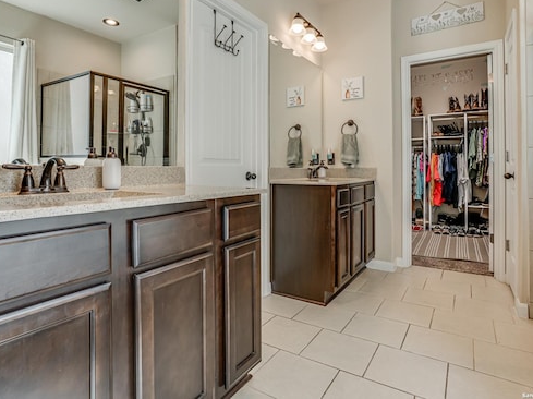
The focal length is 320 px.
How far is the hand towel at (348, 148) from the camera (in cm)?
330.7
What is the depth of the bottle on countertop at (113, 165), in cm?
141.3
